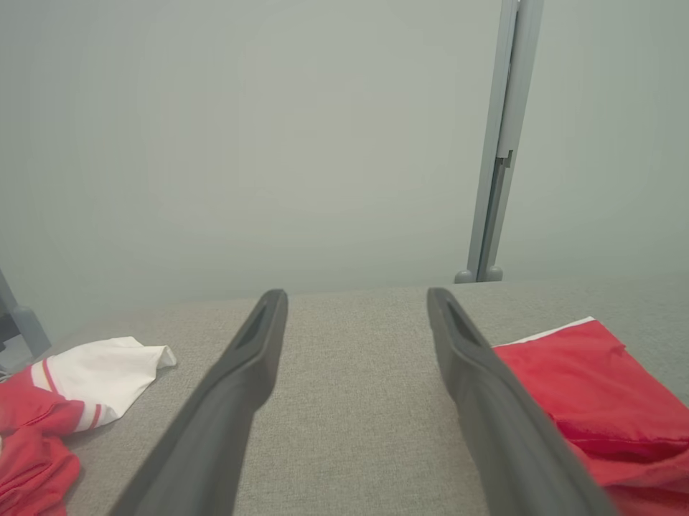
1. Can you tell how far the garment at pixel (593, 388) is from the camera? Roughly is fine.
It's 0.24 metres away.
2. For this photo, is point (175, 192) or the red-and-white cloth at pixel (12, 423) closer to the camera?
The closer one is the red-and-white cloth at pixel (12, 423).
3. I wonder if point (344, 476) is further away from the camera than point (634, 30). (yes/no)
No.
